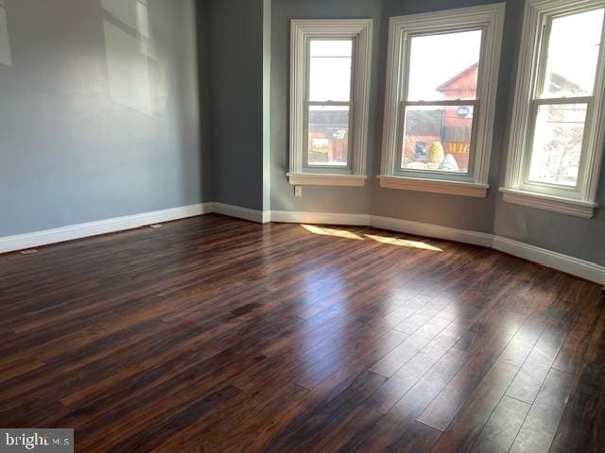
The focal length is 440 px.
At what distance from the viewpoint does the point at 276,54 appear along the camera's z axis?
197 inches

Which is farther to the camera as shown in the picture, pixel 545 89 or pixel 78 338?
pixel 545 89

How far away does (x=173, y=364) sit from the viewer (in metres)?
2.24

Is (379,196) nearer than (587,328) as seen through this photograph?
No

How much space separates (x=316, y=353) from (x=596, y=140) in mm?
2828

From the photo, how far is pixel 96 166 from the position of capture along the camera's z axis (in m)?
4.51

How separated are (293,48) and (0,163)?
10.1ft

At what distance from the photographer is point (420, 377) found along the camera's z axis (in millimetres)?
2156

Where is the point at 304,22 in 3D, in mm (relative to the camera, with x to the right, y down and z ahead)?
(26, -2232, 4852)

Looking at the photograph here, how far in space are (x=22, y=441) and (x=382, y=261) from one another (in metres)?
2.90

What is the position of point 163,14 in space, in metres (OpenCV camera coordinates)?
(-1.54, -2.34, 4.90)

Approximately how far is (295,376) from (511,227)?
299 cm

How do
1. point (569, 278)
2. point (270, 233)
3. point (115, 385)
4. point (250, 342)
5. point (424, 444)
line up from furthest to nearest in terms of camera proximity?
point (270, 233) → point (569, 278) → point (250, 342) → point (115, 385) → point (424, 444)

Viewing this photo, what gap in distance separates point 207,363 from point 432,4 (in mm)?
4044

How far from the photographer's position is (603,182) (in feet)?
11.4

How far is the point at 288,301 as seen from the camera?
305 cm

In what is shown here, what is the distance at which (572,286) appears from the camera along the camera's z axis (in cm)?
344

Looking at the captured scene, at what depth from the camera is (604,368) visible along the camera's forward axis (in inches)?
89.7

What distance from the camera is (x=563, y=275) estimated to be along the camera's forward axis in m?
3.70

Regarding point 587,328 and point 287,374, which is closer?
point 287,374

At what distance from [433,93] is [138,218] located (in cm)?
347

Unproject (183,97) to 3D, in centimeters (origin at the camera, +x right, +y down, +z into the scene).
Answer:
(-141, -153, 529)

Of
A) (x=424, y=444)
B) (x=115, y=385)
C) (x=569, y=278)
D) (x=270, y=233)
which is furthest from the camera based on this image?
(x=270, y=233)
